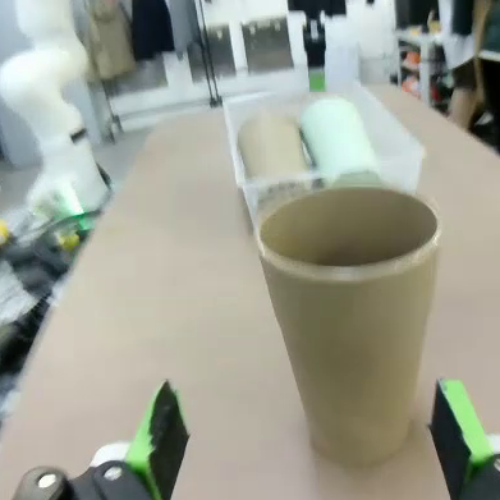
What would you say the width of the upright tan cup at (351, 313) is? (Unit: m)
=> Roughly 0.071 m.
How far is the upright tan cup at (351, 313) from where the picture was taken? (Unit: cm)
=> I'd say 18.5 cm.
